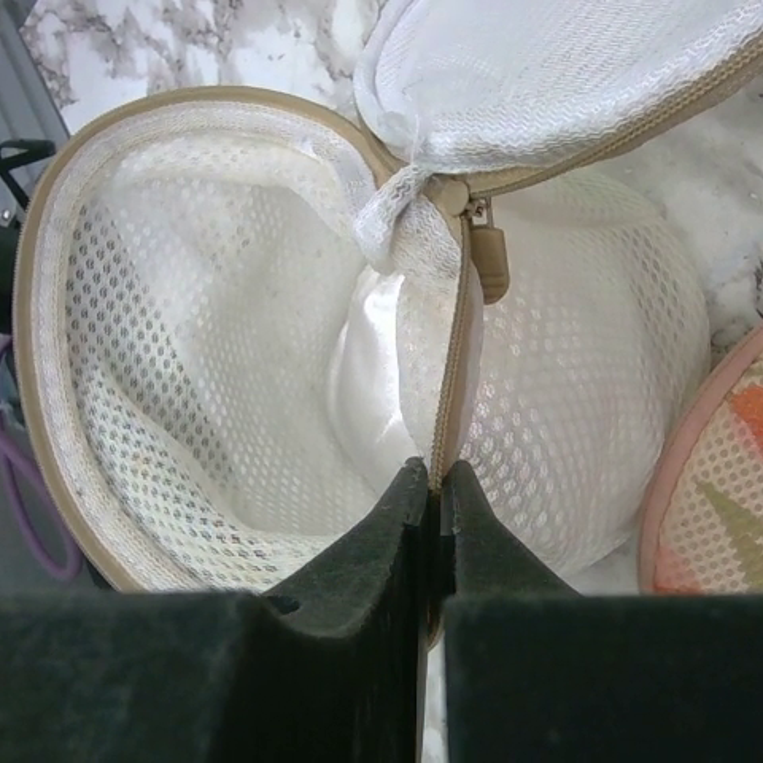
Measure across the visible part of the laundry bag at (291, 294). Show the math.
True span ≈ 21.7 cm
Edges: (16, 294), (701, 294)
Span in the image = 701 − 16 = 685 px
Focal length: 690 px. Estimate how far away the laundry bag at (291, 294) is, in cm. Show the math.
Depth = focal length × true span ÷ span in the image = 690 × 21.7 ÷ 685 = 21.9 cm
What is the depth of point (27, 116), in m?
0.502
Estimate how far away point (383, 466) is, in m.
0.225
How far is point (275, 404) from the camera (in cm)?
23.9
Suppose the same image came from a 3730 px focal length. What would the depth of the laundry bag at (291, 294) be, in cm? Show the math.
Depth = focal length × true span ÷ span in the image = 3730 × 21.7 ÷ 685 = 118.2 cm
